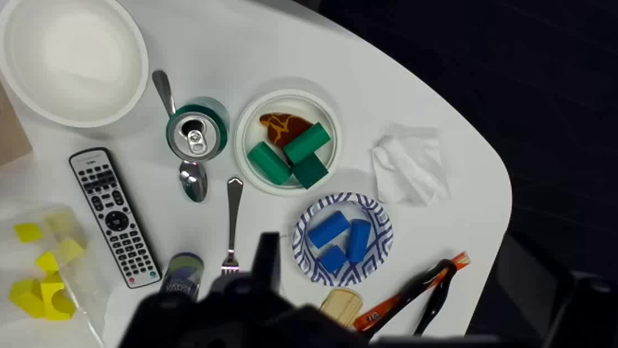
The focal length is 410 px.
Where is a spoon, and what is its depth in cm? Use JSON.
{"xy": [199, 178], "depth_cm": 56.4}
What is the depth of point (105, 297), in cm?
57.9
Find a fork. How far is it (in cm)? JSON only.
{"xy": [226, 268], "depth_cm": 63.1}
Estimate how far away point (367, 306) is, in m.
0.703
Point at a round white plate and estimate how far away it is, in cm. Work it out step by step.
Location: (295, 102)
Edges: (234, 142), (342, 142)
Size in the image = 342 - 234 = 108 px
True size ≈ 15.2 cm
Distance = focal length · true size / size in the image = 410 · 15.2 / 108 = 57.7 cm
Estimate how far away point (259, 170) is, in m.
0.585
